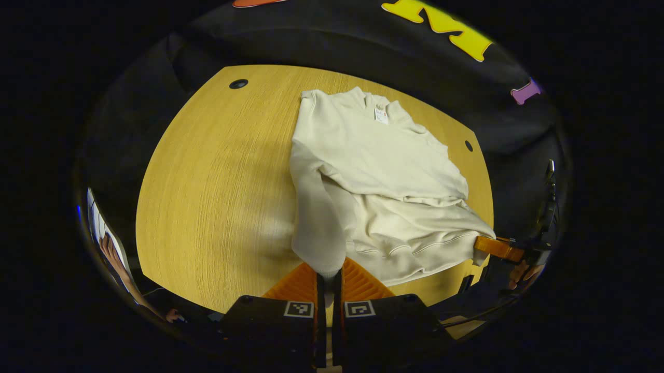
pixel (408, 137) → pixel (376, 142) length (inches) = 2.7
pixel (376, 136) depth (inches) = 9.3
Distance (pixel (376, 136), pixel (383, 153)) (inches) = 1.3
